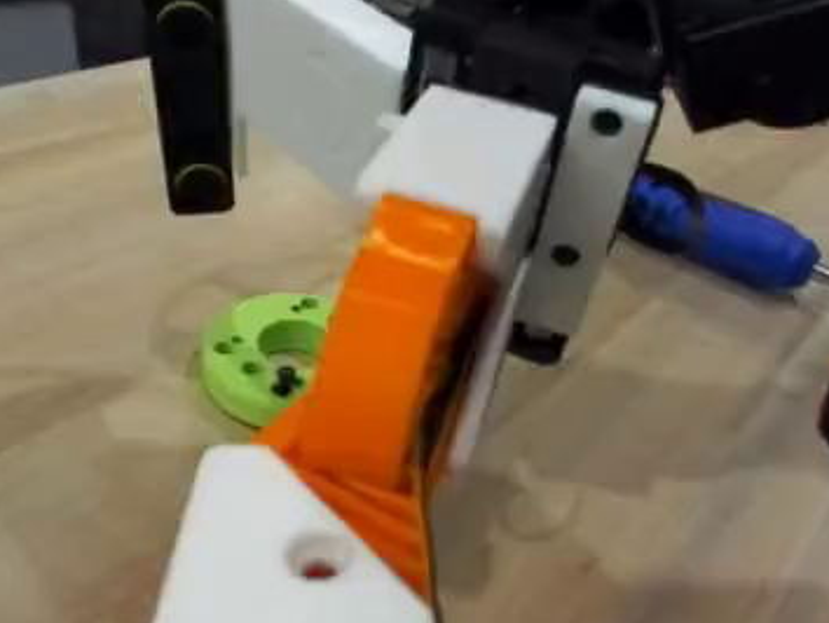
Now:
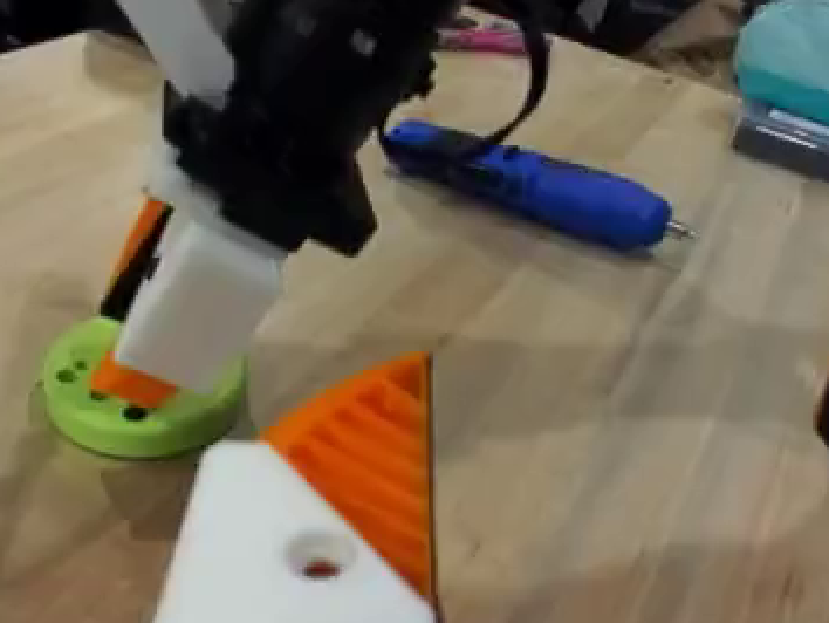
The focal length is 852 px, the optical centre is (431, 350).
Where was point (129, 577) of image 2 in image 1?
hidden
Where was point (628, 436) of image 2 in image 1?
[755, 475]
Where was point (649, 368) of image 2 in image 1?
[782, 411]
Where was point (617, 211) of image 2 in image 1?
[762, 249]
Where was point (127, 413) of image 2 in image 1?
[274, 388]
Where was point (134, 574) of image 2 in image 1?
hidden
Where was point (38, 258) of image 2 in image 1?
[203, 240]
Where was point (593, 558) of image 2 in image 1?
[709, 591]
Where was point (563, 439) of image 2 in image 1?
[687, 469]
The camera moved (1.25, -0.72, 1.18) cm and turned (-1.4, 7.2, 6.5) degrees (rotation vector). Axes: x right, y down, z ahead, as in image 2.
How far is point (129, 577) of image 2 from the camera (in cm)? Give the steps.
Same point in image 1: hidden, so can't triangulate
Depth ≈ 32.1 cm
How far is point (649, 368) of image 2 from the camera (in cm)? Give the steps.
Same point in image 1: (782, 411)
Lens distortion: small
Without the rotation = (782, 411) rotated by (1.4, -7.2, -6.5) degrees = (665, 356)
Shift in x = 665 − 649 = 16 px
Pixels from centre = 665 − 431 = 234 px
Depth = (focal length × move right − pixels from centre × move ahead) / shift = (852 × 1.25 − 234 × 1.18) / 16 = (1065 − 276.12) / 16 = 788.88 / 16 = 49.3 cm
